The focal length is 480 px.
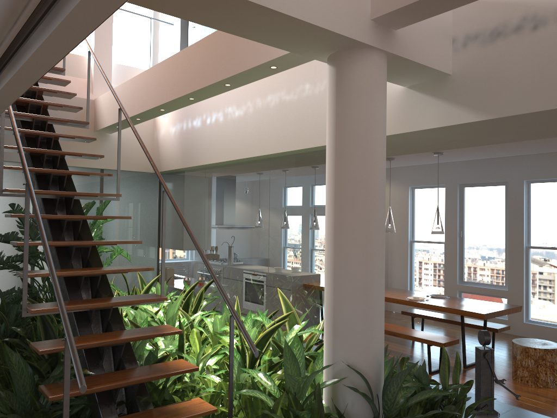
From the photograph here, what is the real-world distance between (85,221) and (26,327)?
1.86 meters

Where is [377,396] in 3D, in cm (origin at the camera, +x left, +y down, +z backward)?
(-52, 97, -251)

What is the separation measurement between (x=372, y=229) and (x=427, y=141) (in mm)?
1357

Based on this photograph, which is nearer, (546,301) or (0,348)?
(0,348)

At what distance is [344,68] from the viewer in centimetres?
254

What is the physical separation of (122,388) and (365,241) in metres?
1.52

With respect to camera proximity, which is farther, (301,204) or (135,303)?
(301,204)

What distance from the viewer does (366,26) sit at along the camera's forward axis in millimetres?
2462

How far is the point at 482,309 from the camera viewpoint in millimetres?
5407

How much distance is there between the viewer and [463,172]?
8.01m

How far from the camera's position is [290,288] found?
4312 mm

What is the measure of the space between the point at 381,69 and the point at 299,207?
187 centimetres

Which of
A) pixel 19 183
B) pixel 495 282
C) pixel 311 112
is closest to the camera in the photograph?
pixel 311 112

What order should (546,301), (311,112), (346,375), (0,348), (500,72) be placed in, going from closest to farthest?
(346,375), (500,72), (0,348), (311,112), (546,301)

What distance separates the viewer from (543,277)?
7.07 meters

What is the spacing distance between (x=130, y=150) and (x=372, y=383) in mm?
4614

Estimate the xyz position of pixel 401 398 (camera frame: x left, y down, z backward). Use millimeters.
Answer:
(-660, 1020, -2595)

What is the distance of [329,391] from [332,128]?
1.40m

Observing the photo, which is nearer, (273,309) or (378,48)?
(378,48)

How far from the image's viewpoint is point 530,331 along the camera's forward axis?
7.12 metres

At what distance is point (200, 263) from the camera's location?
555 cm

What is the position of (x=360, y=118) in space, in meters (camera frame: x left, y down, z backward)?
(-0.43, -0.47, -2.51)

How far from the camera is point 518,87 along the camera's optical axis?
104 inches
